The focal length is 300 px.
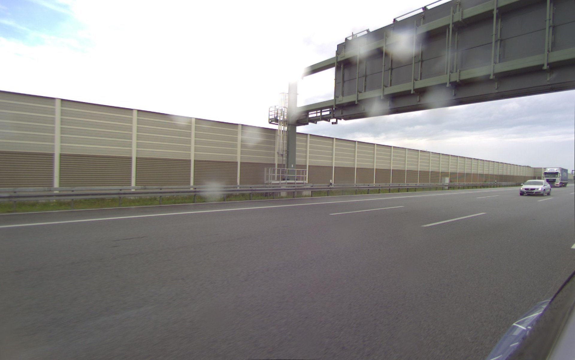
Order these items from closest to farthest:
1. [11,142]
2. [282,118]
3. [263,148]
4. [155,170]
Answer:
[11,142] → [155,170] → [282,118] → [263,148]

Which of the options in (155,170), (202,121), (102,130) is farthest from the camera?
(202,121)

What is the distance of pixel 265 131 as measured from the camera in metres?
26.4

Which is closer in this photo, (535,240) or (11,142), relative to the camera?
(535,240)

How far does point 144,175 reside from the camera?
65.3ft

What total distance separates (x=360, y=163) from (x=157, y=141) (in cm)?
2339

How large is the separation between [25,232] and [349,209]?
1114 cm

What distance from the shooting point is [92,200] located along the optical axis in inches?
686

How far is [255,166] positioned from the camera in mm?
25595

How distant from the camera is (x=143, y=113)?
19.9m

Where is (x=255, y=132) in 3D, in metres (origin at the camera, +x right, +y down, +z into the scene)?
(-2.45, -3.63, 25.69)

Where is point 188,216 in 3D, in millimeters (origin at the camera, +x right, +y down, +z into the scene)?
(-3488, 1401, 10913)

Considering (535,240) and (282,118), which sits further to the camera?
(282,118)

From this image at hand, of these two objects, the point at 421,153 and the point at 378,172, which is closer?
the point at 378,172

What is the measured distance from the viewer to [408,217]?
10908 mm

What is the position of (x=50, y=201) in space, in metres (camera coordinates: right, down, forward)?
(-12.46, 1.29, 15.89)

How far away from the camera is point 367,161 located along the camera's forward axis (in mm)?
36550

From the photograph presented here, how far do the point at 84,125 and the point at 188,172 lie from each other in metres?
6.93

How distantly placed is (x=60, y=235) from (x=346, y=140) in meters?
29.7

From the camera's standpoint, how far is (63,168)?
17.1 meters

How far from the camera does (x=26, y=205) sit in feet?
49.8

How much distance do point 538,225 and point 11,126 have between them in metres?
23.7

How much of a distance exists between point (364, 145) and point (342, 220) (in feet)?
90.7
